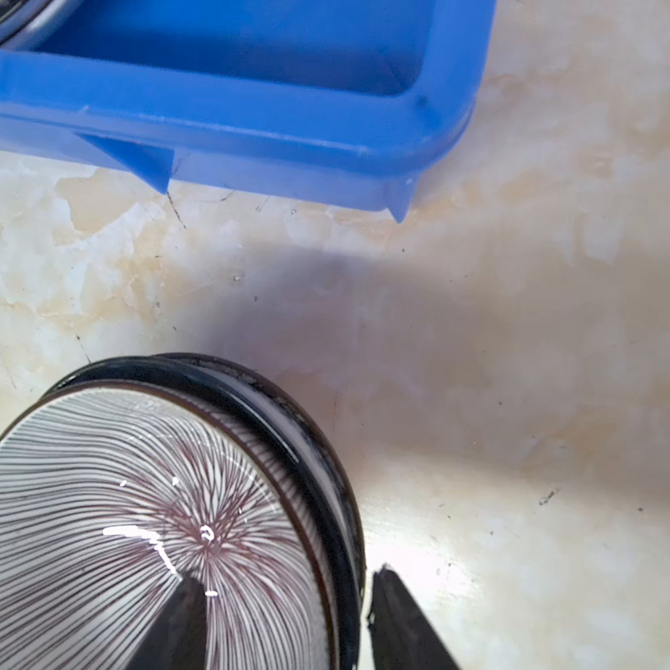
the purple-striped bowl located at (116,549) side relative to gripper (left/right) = Left.
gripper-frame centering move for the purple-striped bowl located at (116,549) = 57 mm to the left; 43 mm down.
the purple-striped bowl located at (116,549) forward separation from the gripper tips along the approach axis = 47 mm.
